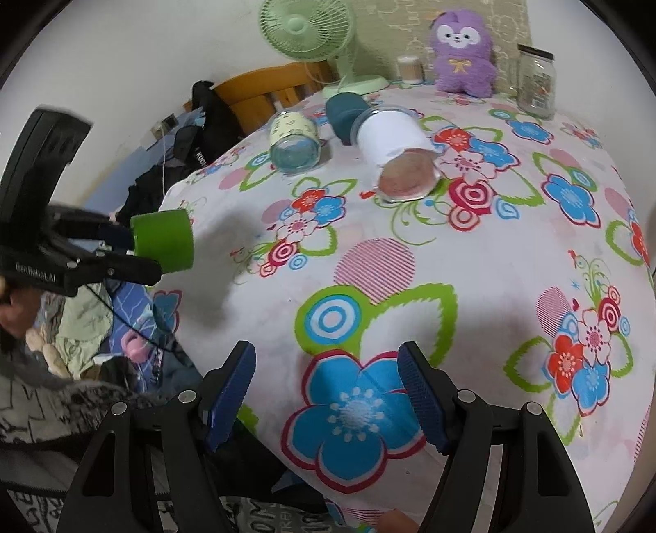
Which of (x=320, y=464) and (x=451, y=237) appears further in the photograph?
(x=451, y=237)

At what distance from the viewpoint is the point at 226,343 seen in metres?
0.185

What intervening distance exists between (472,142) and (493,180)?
84 millimetres

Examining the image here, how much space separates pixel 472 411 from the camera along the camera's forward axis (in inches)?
2.51

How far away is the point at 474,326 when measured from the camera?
0.449 ft

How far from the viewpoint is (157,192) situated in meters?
0.891

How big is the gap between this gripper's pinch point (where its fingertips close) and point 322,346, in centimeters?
3.3

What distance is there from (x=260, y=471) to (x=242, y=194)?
40.6 centimetres

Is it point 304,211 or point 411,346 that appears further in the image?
point 304,211

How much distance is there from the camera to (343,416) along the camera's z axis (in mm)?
131

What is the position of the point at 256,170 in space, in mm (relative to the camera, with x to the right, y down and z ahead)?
(-104, -165, 344)

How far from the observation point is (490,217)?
17.7cm

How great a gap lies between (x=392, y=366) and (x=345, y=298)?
5.9 centimetres

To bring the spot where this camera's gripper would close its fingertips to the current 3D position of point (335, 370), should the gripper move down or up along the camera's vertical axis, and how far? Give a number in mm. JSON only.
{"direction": "down", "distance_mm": 19}

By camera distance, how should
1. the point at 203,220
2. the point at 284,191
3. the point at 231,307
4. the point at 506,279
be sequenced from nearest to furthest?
the point at 506,279
the point at 231,307
the point at 284,191
the point at 203,220

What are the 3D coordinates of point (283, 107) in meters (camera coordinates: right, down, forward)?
(-0.156, -0.628, 0.752)

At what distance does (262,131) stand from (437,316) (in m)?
0.511

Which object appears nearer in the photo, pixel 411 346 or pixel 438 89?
pixel 411 346

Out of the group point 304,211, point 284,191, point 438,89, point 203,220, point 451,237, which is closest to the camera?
point 451,237

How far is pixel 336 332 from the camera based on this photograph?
0.164 metres

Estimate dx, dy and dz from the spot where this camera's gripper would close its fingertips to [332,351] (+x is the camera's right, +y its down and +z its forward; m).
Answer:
(0.003, 0.009, 0.028)

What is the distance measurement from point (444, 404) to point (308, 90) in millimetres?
876

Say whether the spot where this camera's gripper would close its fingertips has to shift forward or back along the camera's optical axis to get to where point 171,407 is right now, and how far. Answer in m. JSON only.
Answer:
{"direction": "back", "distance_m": 0.064}

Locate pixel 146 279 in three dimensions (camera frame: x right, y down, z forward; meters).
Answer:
(-0.124, -0.001, 0.142)

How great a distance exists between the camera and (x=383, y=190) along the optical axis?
204mm

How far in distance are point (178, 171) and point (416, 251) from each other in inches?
43.47

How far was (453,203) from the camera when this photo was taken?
197 mm
